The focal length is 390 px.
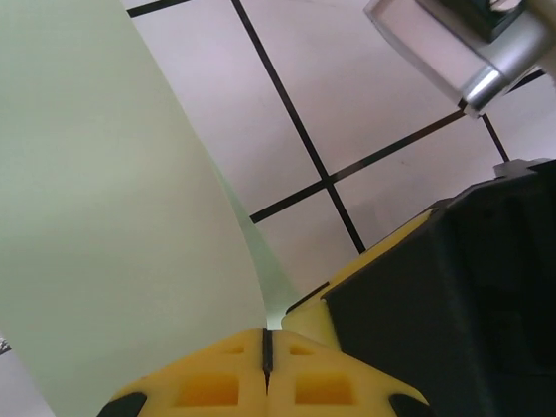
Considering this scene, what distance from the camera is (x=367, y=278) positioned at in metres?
0.100

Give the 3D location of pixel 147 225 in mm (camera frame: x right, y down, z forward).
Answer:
(-51, 7, 152)

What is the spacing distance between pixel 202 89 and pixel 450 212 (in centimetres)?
11.5

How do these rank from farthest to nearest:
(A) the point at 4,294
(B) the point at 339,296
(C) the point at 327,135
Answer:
(C) the point at 327,135 → (A) the point at 4,294 → (B) the point at 339,296

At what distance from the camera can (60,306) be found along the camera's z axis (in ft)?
0.456

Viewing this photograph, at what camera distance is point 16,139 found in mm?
141

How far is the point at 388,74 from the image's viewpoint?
19.6 cm

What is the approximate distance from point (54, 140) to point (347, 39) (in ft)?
0.457

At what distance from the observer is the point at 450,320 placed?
8.9cm

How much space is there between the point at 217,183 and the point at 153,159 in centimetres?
2.8

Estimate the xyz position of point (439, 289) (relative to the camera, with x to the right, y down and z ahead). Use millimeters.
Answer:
(36, 18, 90)

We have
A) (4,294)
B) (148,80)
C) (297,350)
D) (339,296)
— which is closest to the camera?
(297,350)

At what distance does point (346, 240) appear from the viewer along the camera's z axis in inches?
6.97

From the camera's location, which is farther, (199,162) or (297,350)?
(199,162)

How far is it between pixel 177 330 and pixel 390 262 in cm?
9.2

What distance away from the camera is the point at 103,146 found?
0.150 metres

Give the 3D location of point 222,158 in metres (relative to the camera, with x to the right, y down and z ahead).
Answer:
(-0.023, -0.021, 0.165)

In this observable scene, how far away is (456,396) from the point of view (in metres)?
0.090

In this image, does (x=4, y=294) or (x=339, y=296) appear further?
(x=4, y=294)

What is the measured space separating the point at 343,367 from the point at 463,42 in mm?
79

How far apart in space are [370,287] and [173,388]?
0.054 meters

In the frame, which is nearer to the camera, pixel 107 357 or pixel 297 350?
pixel 297 350

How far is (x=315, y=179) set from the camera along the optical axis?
176mm
